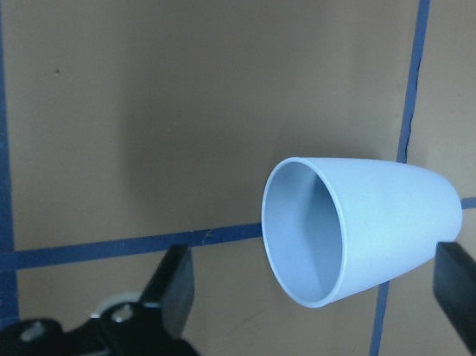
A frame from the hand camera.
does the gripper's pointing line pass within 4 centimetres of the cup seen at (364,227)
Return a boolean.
True
